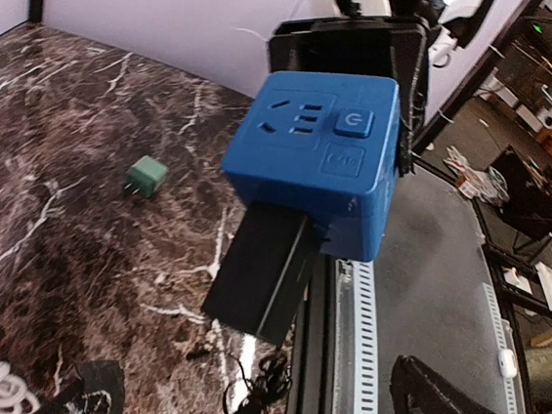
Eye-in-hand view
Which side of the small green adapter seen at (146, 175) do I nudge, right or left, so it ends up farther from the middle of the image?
right
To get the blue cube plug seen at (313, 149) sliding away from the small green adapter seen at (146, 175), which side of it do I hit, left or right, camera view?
left
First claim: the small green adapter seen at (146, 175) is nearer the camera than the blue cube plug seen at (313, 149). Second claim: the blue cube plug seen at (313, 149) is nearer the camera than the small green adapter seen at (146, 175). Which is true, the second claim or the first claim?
the second claim
